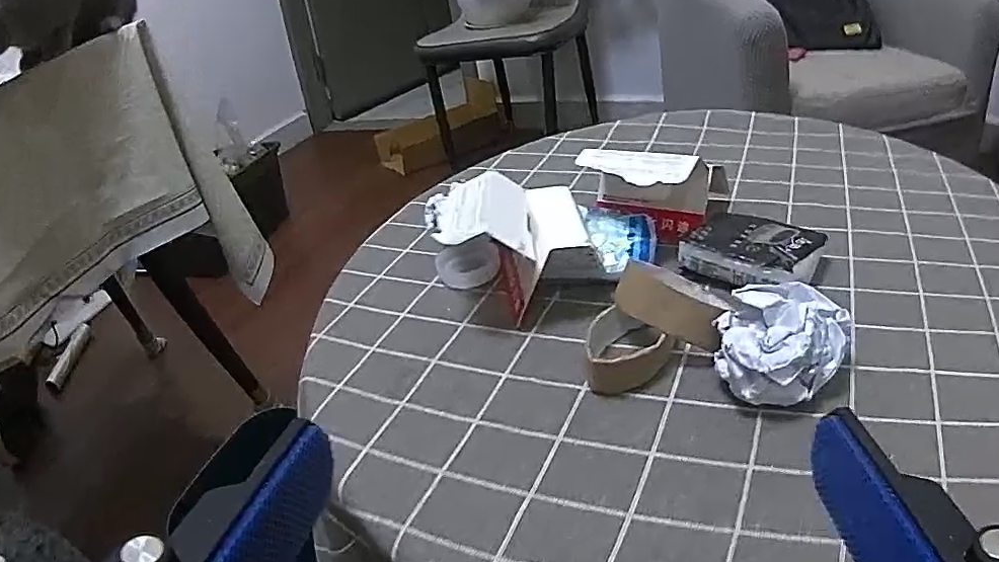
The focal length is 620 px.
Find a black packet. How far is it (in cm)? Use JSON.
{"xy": [755, 248], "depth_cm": 33.2}
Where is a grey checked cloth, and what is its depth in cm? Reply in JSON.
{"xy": [674, 522], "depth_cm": 21.4}
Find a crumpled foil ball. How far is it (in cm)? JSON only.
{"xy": [785, 344], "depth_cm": 24.3}
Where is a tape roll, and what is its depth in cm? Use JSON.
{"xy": [468, 265], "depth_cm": 38.0}
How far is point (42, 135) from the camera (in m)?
0.521
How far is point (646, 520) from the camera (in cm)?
21.6
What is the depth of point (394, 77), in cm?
278.7
